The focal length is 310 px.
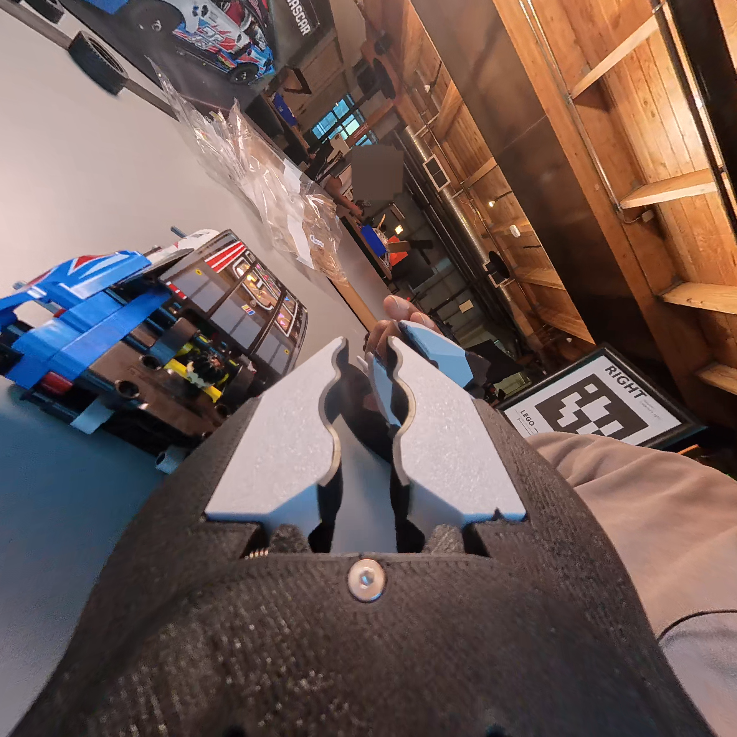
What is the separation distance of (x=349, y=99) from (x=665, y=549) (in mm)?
6524

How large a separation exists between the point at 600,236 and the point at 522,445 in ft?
15.25

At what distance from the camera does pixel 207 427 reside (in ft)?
0.39

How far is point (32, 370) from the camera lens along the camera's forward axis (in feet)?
0.35

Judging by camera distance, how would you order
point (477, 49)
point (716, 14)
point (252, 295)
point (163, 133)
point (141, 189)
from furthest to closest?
point (477, 49), point (716, 14), point (163, 133), point (141, 189), point (252, 295)

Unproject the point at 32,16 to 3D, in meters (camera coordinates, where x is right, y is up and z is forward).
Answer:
(-0.303, 0.318, 0.279)

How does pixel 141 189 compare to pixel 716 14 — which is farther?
pixel 716 14

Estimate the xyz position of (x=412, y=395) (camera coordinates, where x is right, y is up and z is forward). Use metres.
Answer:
(0.014, -0.008, 0.097)

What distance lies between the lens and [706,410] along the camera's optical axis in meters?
4.04

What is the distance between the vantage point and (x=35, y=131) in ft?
0.66

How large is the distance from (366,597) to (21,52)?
428mm

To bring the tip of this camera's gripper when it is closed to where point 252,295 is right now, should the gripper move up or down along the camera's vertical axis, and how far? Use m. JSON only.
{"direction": "up", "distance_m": 0.026}

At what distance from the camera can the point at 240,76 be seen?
0.53m

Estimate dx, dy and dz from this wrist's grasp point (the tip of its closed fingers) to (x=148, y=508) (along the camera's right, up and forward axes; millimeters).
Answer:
(-46, -43, -89)

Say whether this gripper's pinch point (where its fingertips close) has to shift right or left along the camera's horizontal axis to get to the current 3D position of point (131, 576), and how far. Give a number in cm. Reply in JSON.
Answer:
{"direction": "left", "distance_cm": 4.1}

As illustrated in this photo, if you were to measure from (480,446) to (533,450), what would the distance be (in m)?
0.01

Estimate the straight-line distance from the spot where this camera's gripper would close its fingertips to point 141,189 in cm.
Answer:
26.9

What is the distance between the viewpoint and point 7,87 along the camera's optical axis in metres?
0.20

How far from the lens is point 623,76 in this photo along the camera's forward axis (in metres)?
2.81

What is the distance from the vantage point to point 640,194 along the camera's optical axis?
3188mm

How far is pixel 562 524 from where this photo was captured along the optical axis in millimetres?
62

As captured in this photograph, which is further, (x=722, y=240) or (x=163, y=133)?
(x=722, y=240)

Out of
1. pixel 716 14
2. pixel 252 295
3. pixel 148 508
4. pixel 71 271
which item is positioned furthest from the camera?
pixel 716 14

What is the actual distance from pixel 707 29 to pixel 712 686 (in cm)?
318.4

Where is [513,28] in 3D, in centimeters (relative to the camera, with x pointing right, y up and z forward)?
(138.5, 326.1, 296.3)

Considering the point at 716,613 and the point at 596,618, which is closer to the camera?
the point at 596,618

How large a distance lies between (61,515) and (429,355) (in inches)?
6.69
